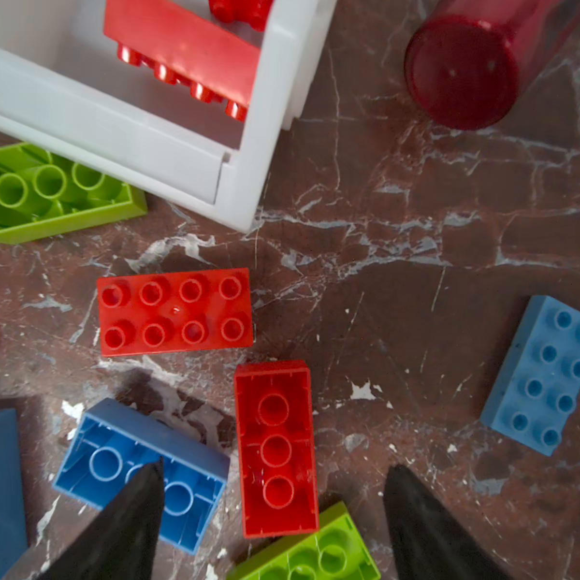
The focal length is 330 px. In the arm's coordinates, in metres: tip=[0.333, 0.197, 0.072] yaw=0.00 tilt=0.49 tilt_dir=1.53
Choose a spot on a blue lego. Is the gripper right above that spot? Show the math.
Blue lego: pixel (544, 373)
Spot straight below the gripper: (263, 422)
Error right in the image ≈ 0.131 m
Error up in the image ≈ 0.016 m
Image right, in the arm's axes = (cos(yaw), sin(yaw)) = (cos(0.00), sin(0.00)) = (1.000, 0.000)
Image up, in the arm's axes = (-sin(yaw), cos(yaw)) = (0.000, 1.000)
Move = error right * image right + error up * image up = 0.131 * (1.000, 0.000) + 0.016 * (0.000, 1.000) = (0.131, 0.016) m
Goal = tip + move = (0.333, 0.197) + (0.131, 0.016) = (0.464, 0.213) m
Distance to move = sqrt(0.131^2 + 0.016^2) = 0.132 m
Lined up (within 0.02 m)? 0.132 >= 0.02, so no
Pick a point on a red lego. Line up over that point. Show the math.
Red lego: pixel (270, 385)
Spot straight below the gripper: (263, 422)
Error right in the image ≈ 0.003 m
Error up in the image ≈ 0.015 m
Image right, in the arm's axes = (cos(yaw), sin(yaw)) = (cos(0.00), sin(0.00)) = (1.000, 0.000)
Image up, in the arm's axes = (-sin(yaw), cos(yaw)) = (0.000, 1.000)
Move = error right * image right + error up * image up = 0.003 * (1.000, 0.000) + 0.015 * (0.000, 1.000) = (0.003, 0.015) m
Goal = tip + move = (0.333, 0.197) + (0.003, 0.015) = (0.336, 0.212) m
Distance to move = sqrt(0.003^2 + 0.015^2) = 0.015 m
Lined up already (within 0.02 m)? 0.015 < 0.02, so yes
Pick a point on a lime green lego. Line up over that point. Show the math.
Lime green lego: pixel (35, 196)
Spot straight below the gripper: (263, 422)
Error right in the image ≈ -0.095 m
Error up in the image ≈ 0.090 m
Image right, in the arm's axes = (cos(yaw), sin(yaw)) = (cos(0.00), sin(0.00)) = (1.000, 0.000)
Image up, in the arm's axes = (-sin(yaw), cos(yaw)) = (0.000, 1.000)
Move = error right * image right + error up * image up = -0.095 * (1.000, 0.000) + 0.090 * (0.000, 1.000) = (-0.095, 0.090) m
Goal = tip + move = (0.333, 0.197) + (-0.095, 0.090) = (0.238, 0.287) m
Distance to move = sqrt((-0.095)^2 + 0.090^2) = 0.131 m
Lined up already (within 0.02 m)? 0.131 >= 0.02, so no
